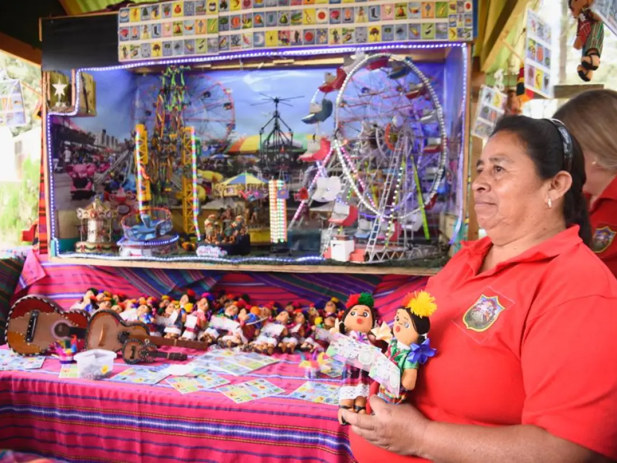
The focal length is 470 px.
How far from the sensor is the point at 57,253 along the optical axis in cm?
349

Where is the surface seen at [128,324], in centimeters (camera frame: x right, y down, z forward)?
(-114, 59, 300)

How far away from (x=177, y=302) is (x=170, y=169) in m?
1.26

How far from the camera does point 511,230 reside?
131 centimetres

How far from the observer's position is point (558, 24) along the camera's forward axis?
269 inches

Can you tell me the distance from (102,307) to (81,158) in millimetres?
1309

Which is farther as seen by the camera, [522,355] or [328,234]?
[328,234]

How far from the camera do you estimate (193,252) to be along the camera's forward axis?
3571 mm

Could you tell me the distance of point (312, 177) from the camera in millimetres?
3778

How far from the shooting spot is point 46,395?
8.55 ft

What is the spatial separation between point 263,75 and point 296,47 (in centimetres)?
114

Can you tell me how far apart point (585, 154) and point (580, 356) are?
3.56 feet

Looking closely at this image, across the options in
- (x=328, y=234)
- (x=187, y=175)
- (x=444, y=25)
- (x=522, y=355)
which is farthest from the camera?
(x=187, y=175)

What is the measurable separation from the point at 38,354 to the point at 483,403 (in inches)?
112

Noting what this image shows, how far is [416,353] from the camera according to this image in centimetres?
127

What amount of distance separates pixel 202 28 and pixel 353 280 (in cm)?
190

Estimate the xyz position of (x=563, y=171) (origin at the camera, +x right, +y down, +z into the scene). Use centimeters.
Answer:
(67, -16, 125)

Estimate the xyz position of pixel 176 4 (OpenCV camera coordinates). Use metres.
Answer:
(-0.86, -1.47, 3.07)

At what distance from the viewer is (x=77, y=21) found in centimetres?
325

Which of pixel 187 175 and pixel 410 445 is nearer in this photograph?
pixel 410 445

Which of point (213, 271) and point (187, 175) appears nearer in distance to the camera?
point (213, 271)

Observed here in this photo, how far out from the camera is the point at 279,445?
2.21m

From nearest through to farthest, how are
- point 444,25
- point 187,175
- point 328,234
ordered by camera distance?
point 444,25 → point 328,234 → point 187,175
